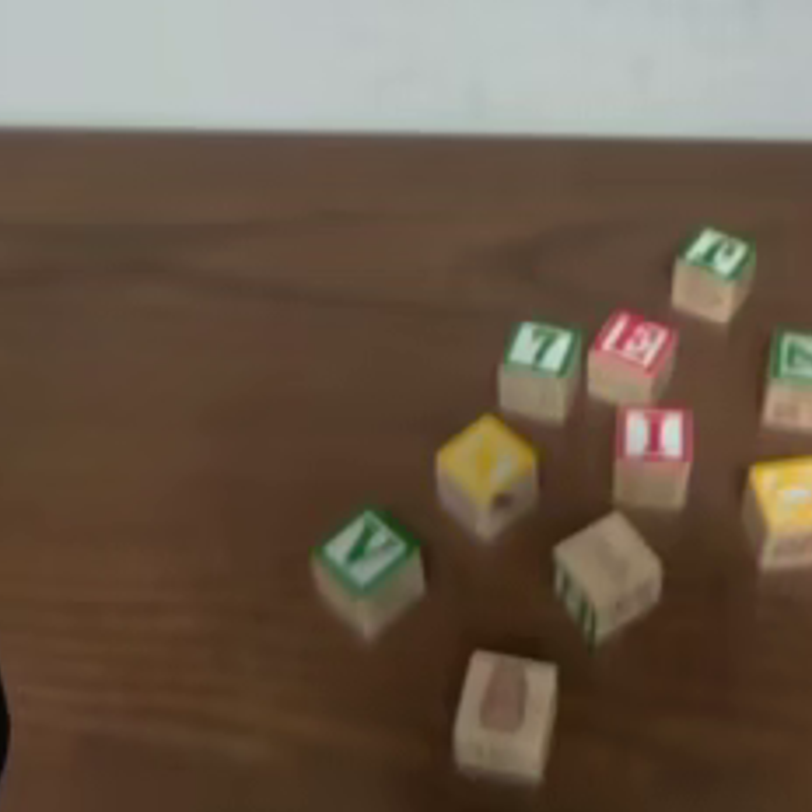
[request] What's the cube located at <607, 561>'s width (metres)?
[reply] The cube located at <607, 561>: about 0.036 m.
